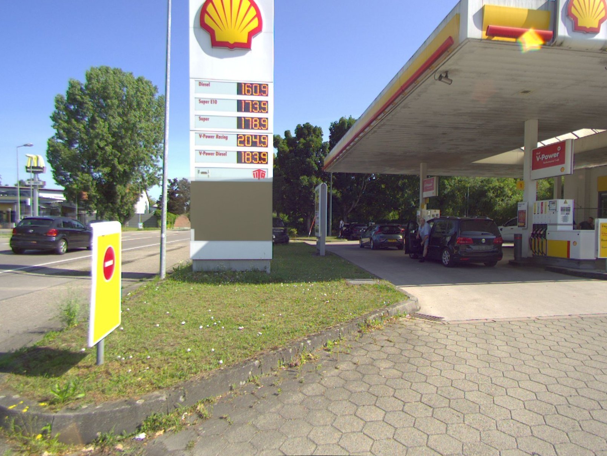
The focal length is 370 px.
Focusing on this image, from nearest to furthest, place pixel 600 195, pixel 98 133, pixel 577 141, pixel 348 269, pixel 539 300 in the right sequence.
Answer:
1. pixel 539 300
2. pixel 348 269
3. pixel 577 141
4. pixel 600 195
5. pixel 98 133

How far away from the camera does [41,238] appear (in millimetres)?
13714

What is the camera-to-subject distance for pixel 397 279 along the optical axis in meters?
8.54

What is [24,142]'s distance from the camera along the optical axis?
3183cm

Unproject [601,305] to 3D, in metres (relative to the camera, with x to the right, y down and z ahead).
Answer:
(4.68, 1.17, 5.62)

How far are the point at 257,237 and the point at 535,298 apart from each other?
6172 millimetres

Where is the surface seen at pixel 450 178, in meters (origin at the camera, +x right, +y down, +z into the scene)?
(14.87, -4.82, 37.00)

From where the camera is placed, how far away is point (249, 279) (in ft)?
24.8

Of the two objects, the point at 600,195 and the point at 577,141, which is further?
the point at 600,195

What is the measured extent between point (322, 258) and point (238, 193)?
334 cm

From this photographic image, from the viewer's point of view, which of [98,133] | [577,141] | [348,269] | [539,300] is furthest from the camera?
[98,133]

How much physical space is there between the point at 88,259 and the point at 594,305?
275 inches

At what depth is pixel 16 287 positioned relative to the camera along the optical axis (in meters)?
7.05

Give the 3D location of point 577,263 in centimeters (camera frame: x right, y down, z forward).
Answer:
(740, 93, 971)

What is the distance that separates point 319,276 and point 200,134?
449 centimetres

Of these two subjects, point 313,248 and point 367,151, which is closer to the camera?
point 313,248

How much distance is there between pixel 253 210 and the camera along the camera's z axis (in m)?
9.46

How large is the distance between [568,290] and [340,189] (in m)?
36.3

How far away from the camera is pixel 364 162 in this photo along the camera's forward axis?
76.7ft

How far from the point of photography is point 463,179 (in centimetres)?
3560

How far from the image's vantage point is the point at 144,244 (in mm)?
19362

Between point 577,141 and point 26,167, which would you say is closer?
point 577,141

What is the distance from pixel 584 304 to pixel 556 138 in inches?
285
